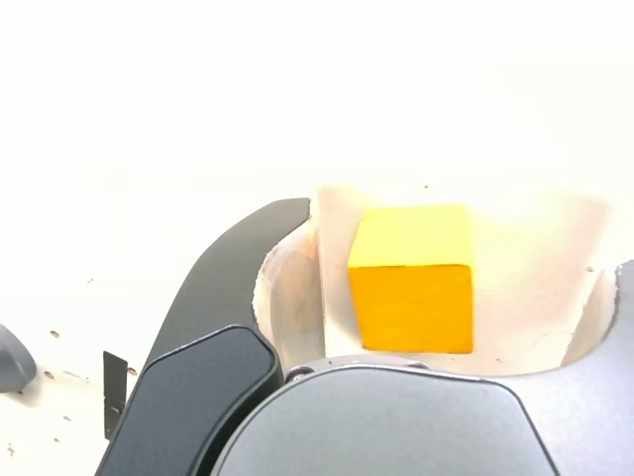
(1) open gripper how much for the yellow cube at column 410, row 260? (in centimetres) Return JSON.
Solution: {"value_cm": 3.9}
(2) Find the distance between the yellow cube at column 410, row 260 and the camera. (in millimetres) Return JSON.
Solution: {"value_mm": 124}
